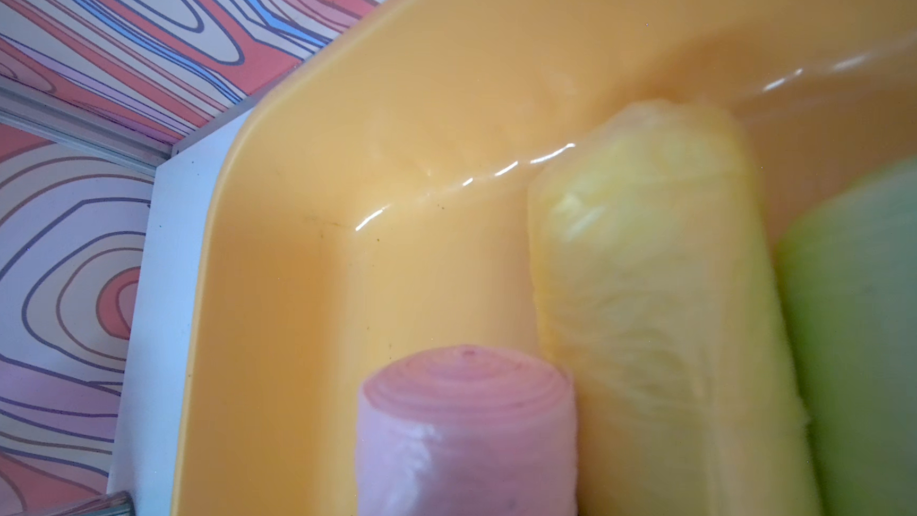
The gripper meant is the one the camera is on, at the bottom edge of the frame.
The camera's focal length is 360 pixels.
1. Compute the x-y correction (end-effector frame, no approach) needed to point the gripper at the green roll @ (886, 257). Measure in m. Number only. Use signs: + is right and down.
0.069, -0.069
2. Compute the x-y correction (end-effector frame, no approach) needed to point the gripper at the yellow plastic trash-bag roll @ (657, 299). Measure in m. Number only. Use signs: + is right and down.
0.036, -0.059
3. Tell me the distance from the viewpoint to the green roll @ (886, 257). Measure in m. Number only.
0.058
